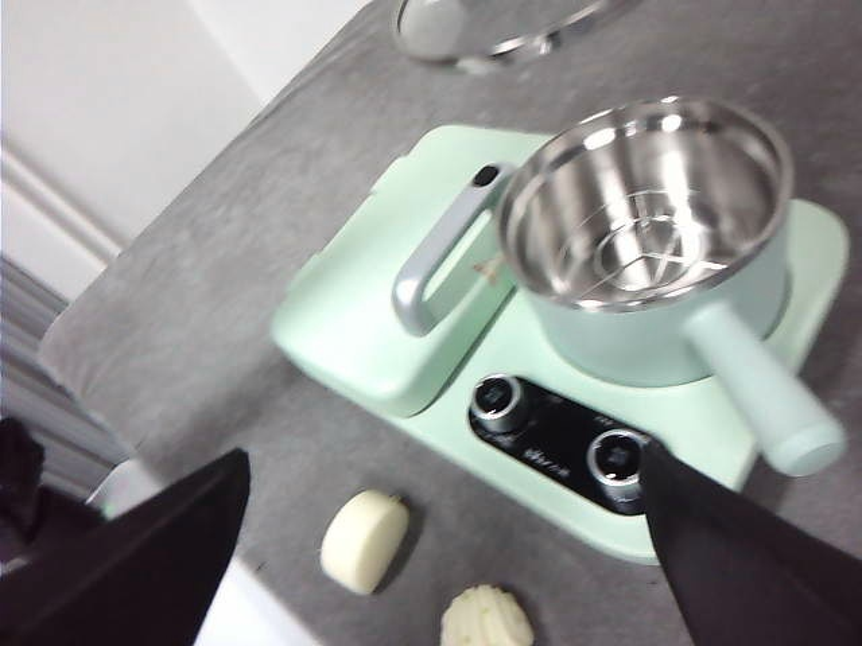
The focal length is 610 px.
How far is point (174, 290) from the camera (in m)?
0.733
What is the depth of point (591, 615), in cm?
35.3
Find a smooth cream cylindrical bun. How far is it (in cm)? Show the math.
Location: (367, 530)
Opposite edges: (330, 523), (394, 555)
Size in the image = √((394 - 330)² + (555 - 523)²) = 72 px
True size ≈ 4.9 cm
Depth = focal length · true size / size in the image = 610 · 4.9 / 72 = 41.5 cm
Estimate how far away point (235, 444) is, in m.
0.547
